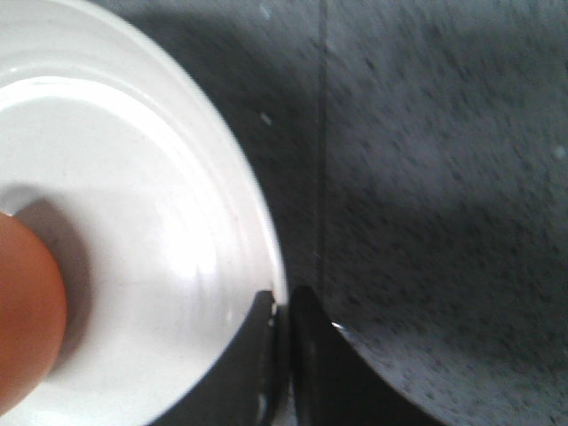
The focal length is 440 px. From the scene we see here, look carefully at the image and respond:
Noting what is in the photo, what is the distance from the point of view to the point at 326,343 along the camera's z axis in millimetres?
85

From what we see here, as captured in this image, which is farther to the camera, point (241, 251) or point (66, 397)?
point (66, 397)

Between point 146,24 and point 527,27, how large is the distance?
15.9 centimetres

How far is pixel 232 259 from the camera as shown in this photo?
5.84 inches

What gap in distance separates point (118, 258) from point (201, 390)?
0.342 ft

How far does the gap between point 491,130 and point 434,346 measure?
0.287 ft

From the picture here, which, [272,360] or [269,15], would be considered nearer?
[272,360]

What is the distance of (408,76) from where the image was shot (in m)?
0.177

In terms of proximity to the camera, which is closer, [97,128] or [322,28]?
[97,128]

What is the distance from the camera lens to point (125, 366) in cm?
16.5

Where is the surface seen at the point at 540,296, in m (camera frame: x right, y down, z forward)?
(0.098, 0.036, 0.167)

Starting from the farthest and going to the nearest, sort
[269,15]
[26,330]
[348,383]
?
[269,15] > [26,330] > [348,383]

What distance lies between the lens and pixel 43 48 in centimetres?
15.1

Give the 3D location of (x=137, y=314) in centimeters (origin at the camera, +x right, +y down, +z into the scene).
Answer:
(-5.4, 4.2, 16.4)

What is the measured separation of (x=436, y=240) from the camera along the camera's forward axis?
175 mm

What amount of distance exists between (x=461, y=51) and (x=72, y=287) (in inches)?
6.95

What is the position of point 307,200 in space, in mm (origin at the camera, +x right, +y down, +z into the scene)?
(11, -1, 186)

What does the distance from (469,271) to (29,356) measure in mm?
160

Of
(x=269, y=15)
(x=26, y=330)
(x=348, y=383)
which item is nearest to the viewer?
(x=348, y=383)

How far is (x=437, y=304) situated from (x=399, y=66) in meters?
0.097

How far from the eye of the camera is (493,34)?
17.0cm

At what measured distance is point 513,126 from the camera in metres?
0.169

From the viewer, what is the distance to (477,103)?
172 millimetres
